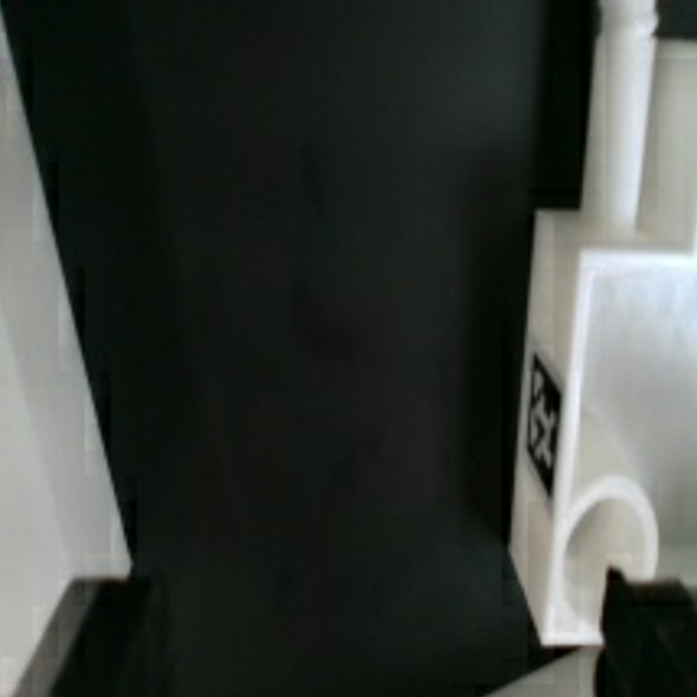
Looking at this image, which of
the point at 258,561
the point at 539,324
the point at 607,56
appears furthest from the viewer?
the point at 258,561

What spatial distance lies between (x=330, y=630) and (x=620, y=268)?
0.387ft

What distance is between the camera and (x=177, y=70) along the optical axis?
0.492ft

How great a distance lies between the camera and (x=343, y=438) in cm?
17.5

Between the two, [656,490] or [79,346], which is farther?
[656,490]

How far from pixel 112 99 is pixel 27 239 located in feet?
0.106

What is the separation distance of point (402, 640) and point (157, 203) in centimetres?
12.1

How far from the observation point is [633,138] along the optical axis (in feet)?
0.464

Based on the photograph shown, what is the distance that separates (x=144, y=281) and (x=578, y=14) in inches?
5.48

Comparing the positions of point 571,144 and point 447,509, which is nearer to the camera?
point 571,144

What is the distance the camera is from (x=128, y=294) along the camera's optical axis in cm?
16.1

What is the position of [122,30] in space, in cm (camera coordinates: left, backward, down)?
(6.4, -14.7, -5.1)

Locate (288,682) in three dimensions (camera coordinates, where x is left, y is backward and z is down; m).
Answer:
(0.022, -0.193, 0.070)

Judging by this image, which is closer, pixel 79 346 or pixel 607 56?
pixel 607 56

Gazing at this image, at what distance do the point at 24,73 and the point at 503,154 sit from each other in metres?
0.142

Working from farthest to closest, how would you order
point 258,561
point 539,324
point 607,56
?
point 258,561, point 539,324, point 607,56

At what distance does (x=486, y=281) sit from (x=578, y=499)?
1.82 inches

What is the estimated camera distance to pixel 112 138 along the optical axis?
152mm

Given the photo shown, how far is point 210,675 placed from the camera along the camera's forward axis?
19.0 cm

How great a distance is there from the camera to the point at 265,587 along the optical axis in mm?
185

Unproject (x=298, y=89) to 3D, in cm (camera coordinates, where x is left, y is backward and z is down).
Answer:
(1.5, -15.3, -4.3)

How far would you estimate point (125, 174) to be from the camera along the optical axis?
15.5 cm

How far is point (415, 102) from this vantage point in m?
0.155
